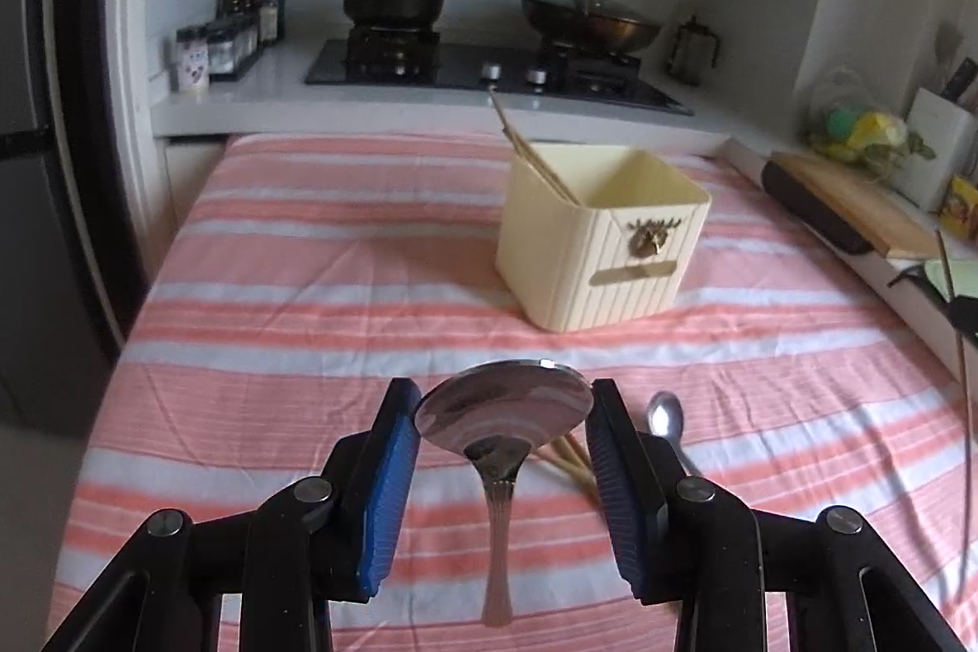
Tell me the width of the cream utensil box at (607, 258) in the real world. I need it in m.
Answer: 0.177 m
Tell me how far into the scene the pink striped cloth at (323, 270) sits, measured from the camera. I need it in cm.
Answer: 45.9 cm
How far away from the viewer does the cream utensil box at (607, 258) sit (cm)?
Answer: 40.8 cm
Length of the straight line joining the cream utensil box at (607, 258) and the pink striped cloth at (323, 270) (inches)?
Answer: 10.2 in
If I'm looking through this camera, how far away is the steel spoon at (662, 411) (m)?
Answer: 0.355 m
